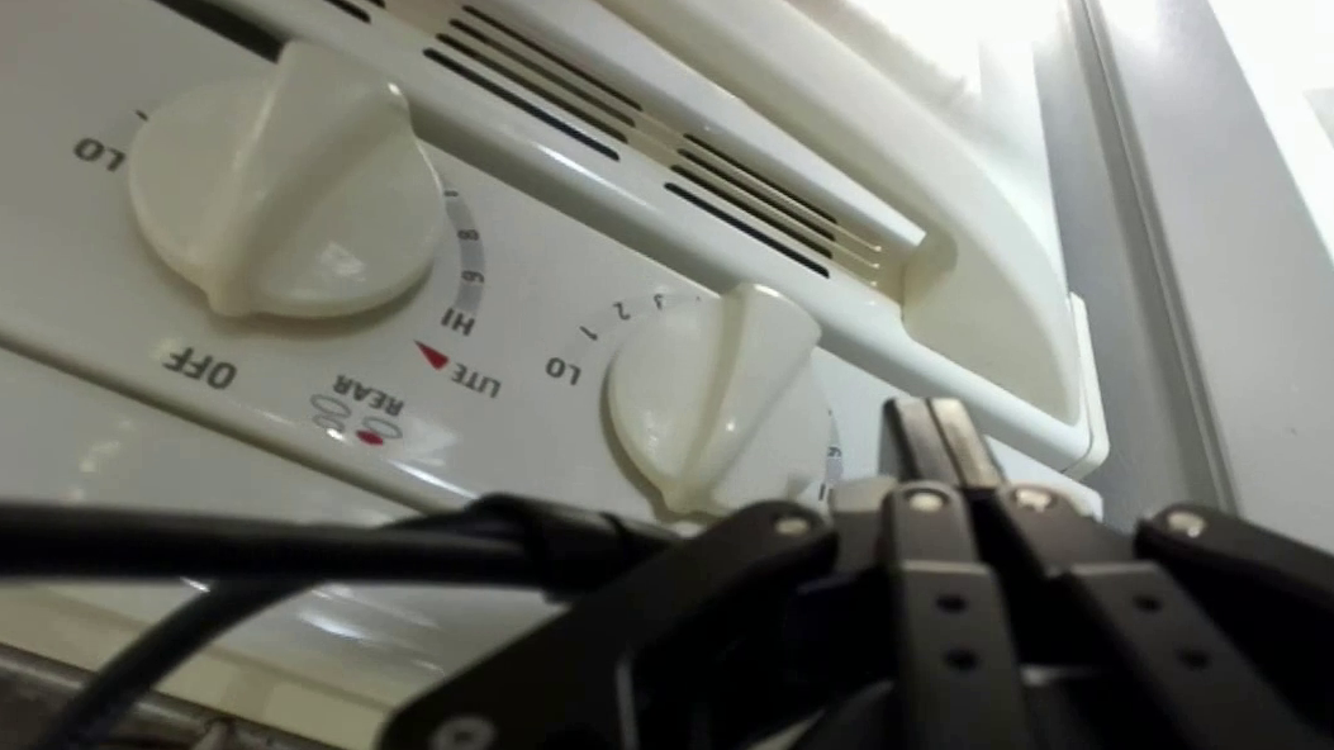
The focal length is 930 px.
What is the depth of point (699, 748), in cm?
10.8
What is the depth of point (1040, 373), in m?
0.27
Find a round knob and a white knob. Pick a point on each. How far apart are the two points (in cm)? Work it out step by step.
Round knob: at (717, 408), depth ≈ 19.2 cm
White knob: at (284, 184), depth ≈ 16.9 cm
Difference in the image plane ≈ 8.6 cm
Depth difference = 19.2 - 16.9 = 2.3 cm
Distance = sqrt(difference in the image plane^2 + depth difference^2) = sqrt(8.6^2 + 2.3^2) = 8.9 cm
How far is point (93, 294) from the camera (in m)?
0.16
